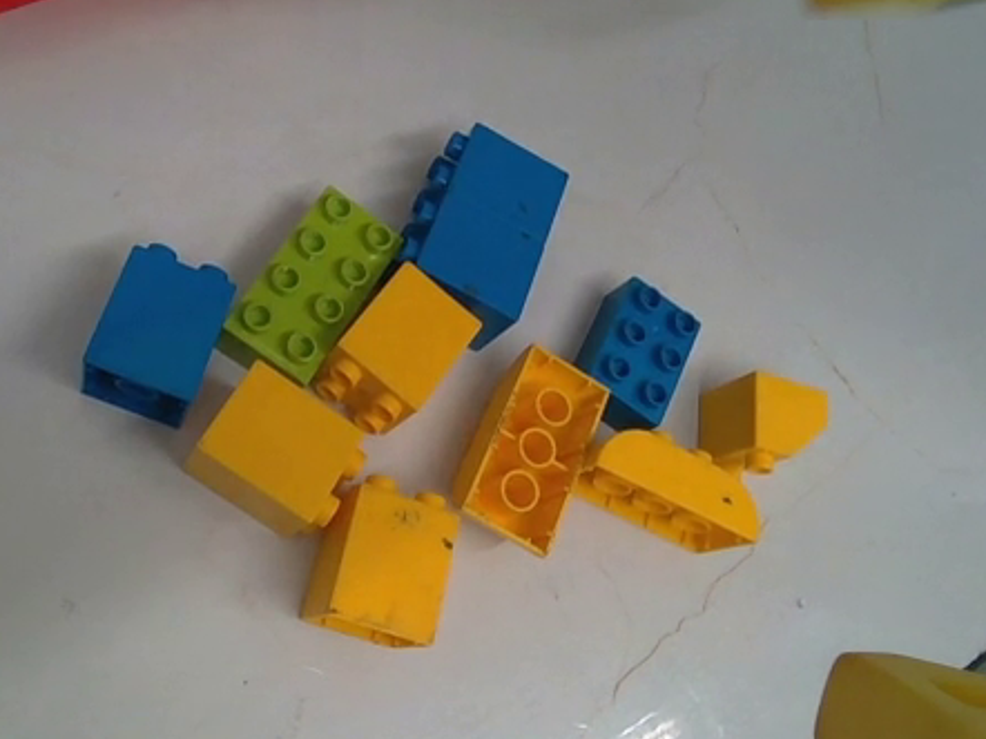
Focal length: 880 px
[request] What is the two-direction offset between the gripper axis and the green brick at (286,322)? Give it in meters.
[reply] Left: 0.027 m, down: 0.030 m
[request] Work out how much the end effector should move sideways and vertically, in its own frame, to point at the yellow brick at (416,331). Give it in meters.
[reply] Right: 0.013 m, down: 0.032 m
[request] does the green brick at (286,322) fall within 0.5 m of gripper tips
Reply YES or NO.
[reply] YES
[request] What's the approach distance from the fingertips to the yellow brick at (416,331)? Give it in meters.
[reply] 0.180 m
